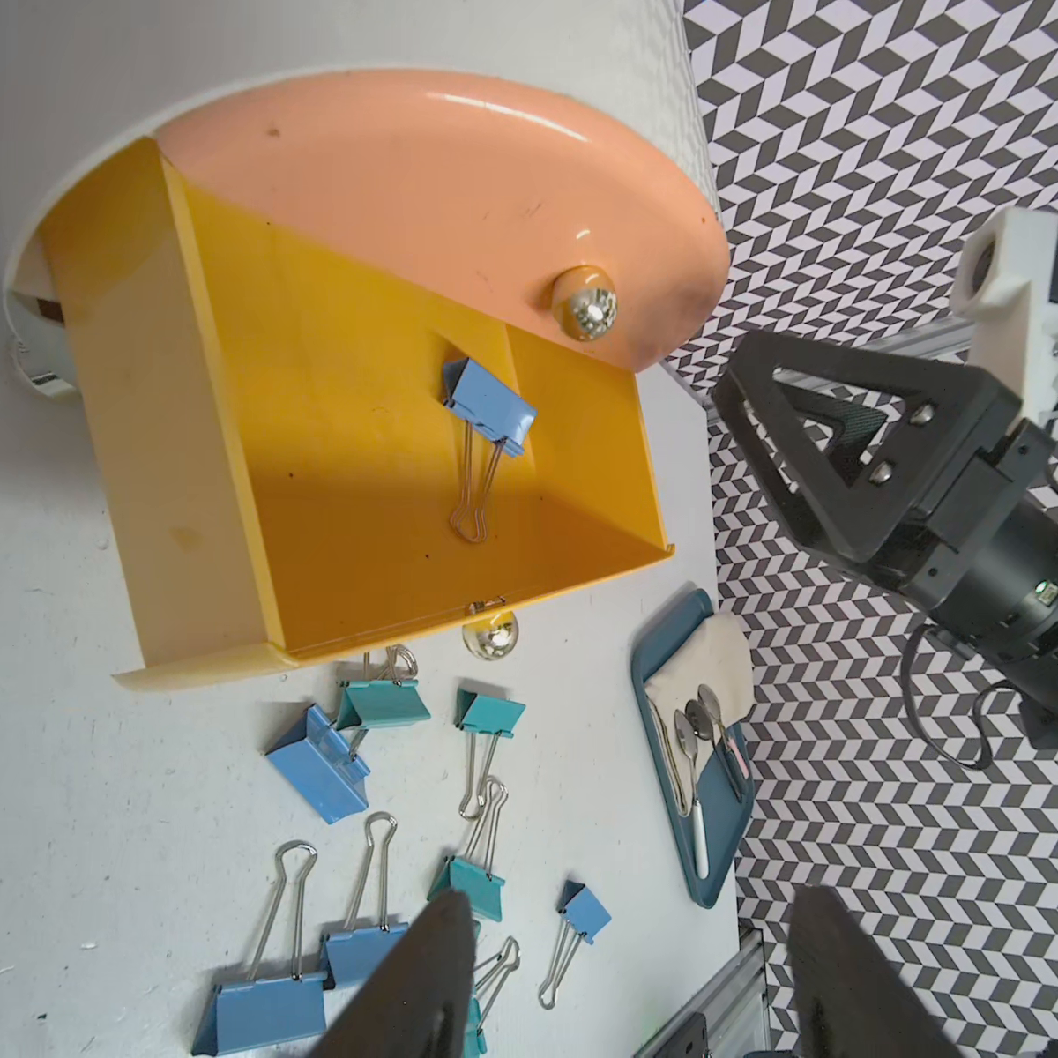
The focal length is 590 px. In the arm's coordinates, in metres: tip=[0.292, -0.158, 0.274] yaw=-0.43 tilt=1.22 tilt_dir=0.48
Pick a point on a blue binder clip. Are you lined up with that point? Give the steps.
Blue binder clip: pixel (263, 1011)
Where the gripper would land if lowered vertically: (8, 852)
Error right in the picture ≈ 0.103 m
Error up in the picture ≈ -0.068 m
Picture right, in the arm's axes = (cos(yaw), sin(yaw)) = (cos(-0.43), sin(-0.43)) = (0.909, -0.417)
Picture up, in the arm's axes = (-sin(yaw), cos(yaw)) = (0.417, 0.909)
Move = error right · picture right + error up · picture up = 0.103 · (0.909, -0.417) + (-0.068) · (0.417, 0.909) = (0.065, -0.105) m
New position = tip + move = (0.292, -0.158) + (0.065, -0.105) = (0.357, -0.263) m
Distance to move = √(0.065² + (-0.105)²) = 0.123 m
Lined up (within 0.02 m)? 0.123 ≥ 0.02, so no
